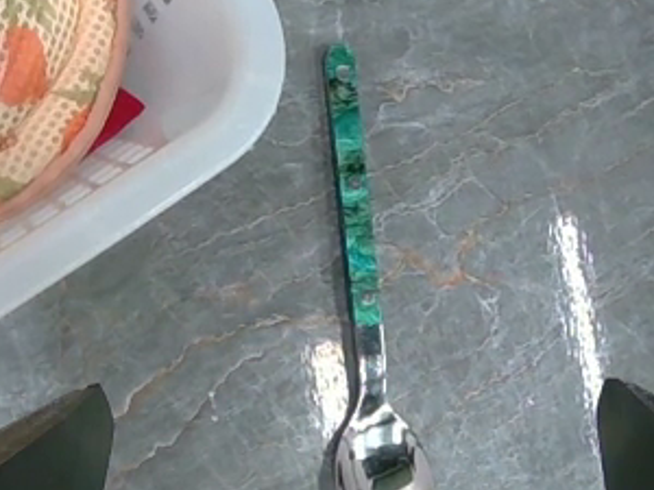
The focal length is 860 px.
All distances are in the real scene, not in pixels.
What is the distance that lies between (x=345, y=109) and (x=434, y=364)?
115mm

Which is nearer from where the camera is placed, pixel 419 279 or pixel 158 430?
pixel 158 430

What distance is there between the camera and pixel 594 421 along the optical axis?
1.280 feet

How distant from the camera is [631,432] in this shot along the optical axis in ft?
0.421

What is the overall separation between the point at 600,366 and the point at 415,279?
103 mm

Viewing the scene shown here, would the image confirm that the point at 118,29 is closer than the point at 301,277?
Yes

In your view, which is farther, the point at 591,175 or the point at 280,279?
the point at 591,175

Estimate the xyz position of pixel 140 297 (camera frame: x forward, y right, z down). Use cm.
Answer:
(33.3, -7.2, 2.1)

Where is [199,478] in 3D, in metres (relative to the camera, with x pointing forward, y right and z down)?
(0.335, -0.050, 0.092)

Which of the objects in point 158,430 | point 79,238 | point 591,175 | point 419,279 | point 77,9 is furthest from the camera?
point 591,175

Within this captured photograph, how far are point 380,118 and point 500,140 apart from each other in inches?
2.27

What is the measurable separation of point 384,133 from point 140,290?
0.398 feet

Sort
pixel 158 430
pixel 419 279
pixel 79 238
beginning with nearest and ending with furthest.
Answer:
1. pixel 79 238
2. pixel 158 430
3. pixel 419 279

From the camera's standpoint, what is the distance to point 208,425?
1.108 ft

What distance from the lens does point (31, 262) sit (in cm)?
22.4

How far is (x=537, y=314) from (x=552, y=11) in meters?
0.139

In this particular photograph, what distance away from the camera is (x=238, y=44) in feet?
0.798

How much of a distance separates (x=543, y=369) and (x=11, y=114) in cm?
24.9

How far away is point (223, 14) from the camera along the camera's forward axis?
0.803ft

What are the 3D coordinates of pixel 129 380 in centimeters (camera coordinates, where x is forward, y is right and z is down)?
(33.0, -7.6, 5.2)

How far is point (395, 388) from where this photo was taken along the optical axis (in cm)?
36.3

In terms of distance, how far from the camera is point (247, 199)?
1.141 feet

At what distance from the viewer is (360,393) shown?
0.355 metres
